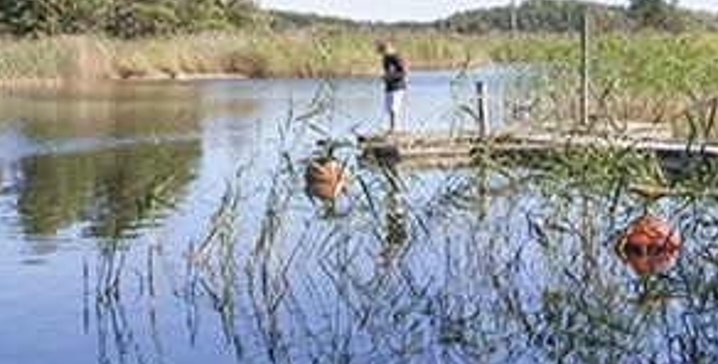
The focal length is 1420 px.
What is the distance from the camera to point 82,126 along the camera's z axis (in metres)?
28.2

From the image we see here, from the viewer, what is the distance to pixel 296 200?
14758 mm

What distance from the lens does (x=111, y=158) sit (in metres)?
21.6

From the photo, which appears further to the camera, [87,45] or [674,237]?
[87,45]

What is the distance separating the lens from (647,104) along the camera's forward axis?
23601 mm

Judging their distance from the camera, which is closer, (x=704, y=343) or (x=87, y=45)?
(x=704, y=343)

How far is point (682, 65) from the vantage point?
927 inches

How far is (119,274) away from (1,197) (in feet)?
22.7

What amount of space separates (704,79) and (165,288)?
14.5 m

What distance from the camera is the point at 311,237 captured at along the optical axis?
12301mm

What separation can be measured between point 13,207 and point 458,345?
8.71 metres

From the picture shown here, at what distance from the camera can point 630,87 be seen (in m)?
23.5

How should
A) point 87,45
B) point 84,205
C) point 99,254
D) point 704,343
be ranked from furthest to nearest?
point 87,45
point 84,205
point 99,254
point 704,343

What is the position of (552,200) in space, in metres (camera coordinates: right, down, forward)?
(1.26, 0.12, 9.25)

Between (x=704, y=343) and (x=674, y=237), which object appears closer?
(x=704, y=343)

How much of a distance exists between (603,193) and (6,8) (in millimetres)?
52953

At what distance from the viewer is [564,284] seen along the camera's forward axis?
8.96m

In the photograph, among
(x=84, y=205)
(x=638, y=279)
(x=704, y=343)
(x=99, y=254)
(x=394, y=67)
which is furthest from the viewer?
(x=394, y=67)

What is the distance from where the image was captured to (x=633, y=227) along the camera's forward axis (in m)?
10.5

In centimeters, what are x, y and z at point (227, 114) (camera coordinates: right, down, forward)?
(-292, -151, 3165)

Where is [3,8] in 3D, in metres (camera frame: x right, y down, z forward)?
(-14.72, -7.20, 58.97)

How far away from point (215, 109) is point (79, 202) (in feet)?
56.7

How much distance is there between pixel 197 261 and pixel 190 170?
862 centimetres
